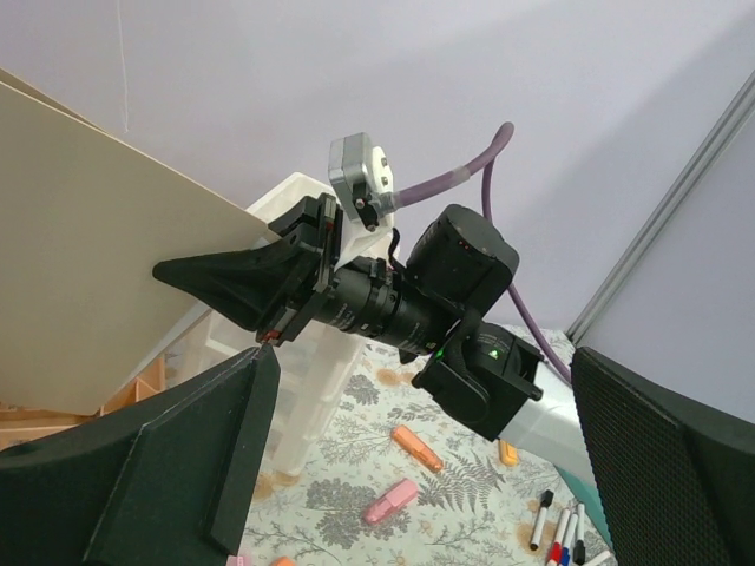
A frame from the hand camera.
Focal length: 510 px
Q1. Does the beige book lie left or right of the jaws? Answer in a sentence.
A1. To grasp the beige book, the jaws have to slide left.

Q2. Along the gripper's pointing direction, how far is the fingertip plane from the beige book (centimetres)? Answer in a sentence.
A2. Along the tool axis, the beige book sits beyond the tool tip by 14.3 cm.

